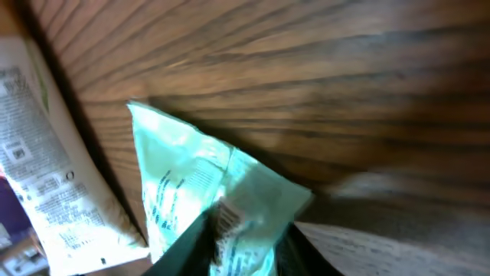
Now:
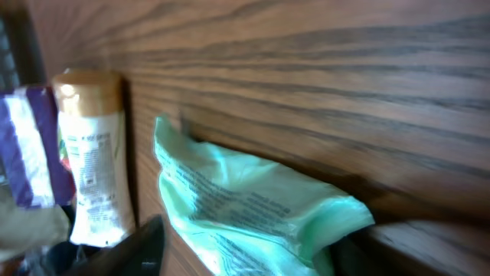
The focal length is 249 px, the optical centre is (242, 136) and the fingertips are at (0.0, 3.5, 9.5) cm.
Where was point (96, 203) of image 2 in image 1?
[48, 191]
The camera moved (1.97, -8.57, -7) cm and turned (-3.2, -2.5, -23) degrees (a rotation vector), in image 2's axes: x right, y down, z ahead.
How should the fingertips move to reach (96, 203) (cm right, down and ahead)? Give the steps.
Same point in image 1: (48, 191)
Lens distortion: small
Corrected for the turn = (48, 191) rotated by (3.2, 2.5, 23) degrees = (62, 100)
Shift in y = 100 − 203 = -103 px
Pixels from centre = 100 − 136 = -36 px
Depth = (focal length × move down − pixels from centre × move ahead) / shift = (249 × (-8.57) − (-36) × (-7)) / (-103) = (-2133.93 − 252) / (-103) = -2385.93 / (-103) = 23.2 cm
Right of the camera ≈ -13.8 cm
Down from the camera ≈ 6.3 cm
Offset = (right, down, depth) − fingertips = (-13.8, 6.3, 23.2) − (0.0, 3.5, 9.5) = (-13.8, 2.8, 13.7) cm
Would closing now pinch that exact spot? no
